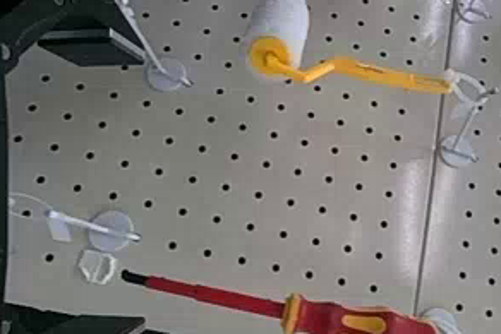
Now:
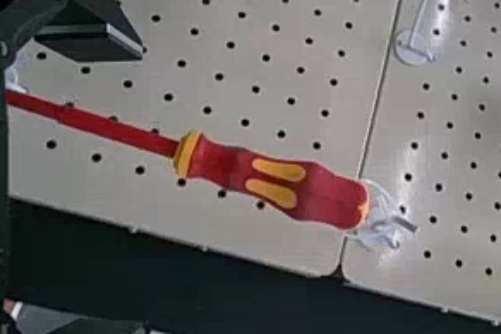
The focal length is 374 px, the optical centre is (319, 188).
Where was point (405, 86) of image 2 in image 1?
[453, 187]
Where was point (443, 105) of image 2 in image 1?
[489, 201]
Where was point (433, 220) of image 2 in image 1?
[488, 314]
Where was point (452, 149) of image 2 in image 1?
[500, 244]
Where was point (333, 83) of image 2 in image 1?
[388, 194]
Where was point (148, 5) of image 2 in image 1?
[227, 146]
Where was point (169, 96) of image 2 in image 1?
[250, 225]
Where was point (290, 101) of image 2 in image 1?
[353, 217]
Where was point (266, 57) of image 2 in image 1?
[329, 178]
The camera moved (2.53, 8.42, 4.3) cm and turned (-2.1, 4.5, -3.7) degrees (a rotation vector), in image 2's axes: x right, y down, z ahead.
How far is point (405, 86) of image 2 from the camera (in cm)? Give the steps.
Same point in image 1: (453, 187)
Lens distortion: small
Without the rotation = (453, 187) rotated by (2.1, -4.5, 3.7) degrees = (421, 181)
Disparity in y = 181 - 86 = 95 px
Pixels from centre = 181 - 188 = -7 px
Depth = (focal length × move down - pixels from centre × move ahead) / disparity = (374 × 8.42 - (-7) × 4.3) / 95 = (3149.08 - (-30.1)) / 95 = 3179.18 / 95 = 33.5 cm
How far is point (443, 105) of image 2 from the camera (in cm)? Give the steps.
Same point in image 1: (489, 201)
Lens distortion: small
Without the rotation = (489, 201) rotated by (2.1, -4.5, 3.7) degrees = (454, 197)
Disparity in y = 197 - 105 = 92 px
Pixels from centre = 197 - 188 = 9 px
Depth = (focal length × move down - pixels from centre × move ahead) / disparity = (374 × 8.42 - 9 × 4.3) / 92 = (3149.08 - 38.7) / 92 = 3110.38 / 92 = 33.8 cm
